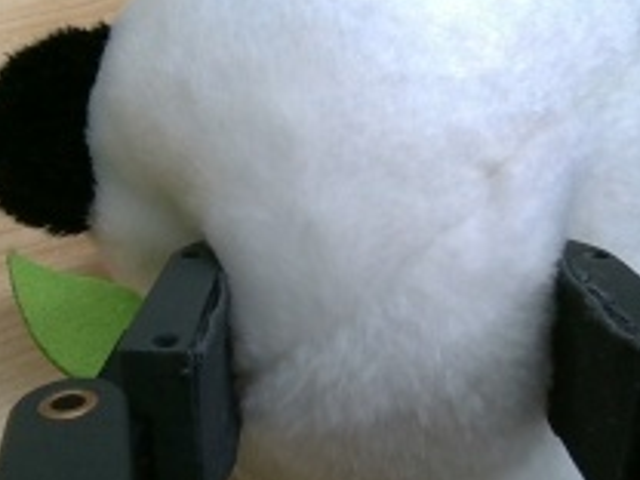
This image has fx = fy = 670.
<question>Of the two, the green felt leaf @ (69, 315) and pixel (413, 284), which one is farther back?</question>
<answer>The green felt leaf @ (69, 315) lies farther out.</answer>
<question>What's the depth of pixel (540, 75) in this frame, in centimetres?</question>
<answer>That's 10.1 centimetres.</answer>
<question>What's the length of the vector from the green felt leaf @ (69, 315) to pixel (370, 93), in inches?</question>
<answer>Estimated: 3.1 inches.</answer>
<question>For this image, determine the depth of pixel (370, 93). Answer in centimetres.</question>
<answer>Maybe 9.7 centimetres.</answer>
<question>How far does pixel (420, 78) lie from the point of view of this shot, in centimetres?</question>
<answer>That's 9.7 centimetres.</answer>
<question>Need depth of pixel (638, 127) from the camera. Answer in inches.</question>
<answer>Close to 4.3 inches.</answer>
